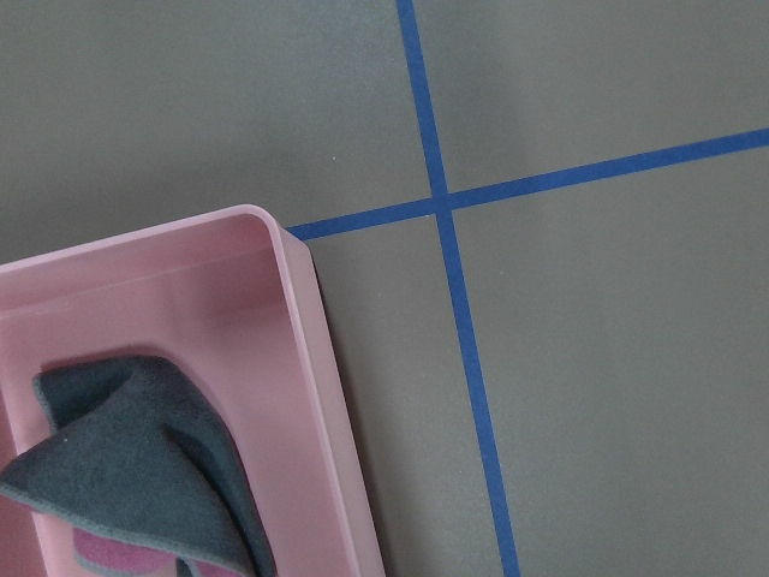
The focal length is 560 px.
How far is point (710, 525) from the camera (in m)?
0.341
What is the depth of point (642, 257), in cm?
33.9
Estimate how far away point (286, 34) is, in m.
0.349
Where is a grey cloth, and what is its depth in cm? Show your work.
Pixel: (137, 465)
Endpoints: (132, 543), (178, 369)
Span in the image = sqrt((178 - 132)**2 + (543 - 369)**2) = 180 px
True span ~ 10.3 cm
Depth = focal length * true span / span in the image = 560 * 10.3 / 180 = 32.0 cm
